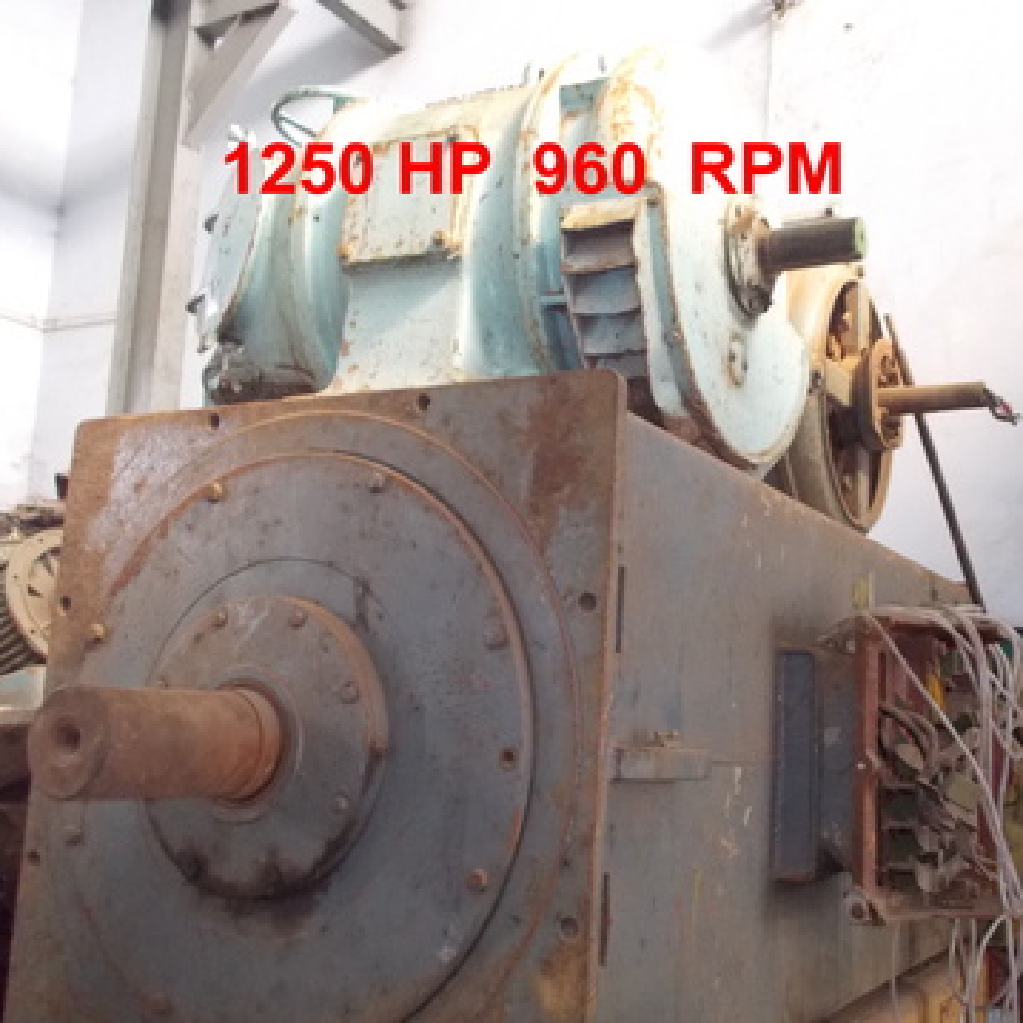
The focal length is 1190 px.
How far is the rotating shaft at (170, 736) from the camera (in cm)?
162.9
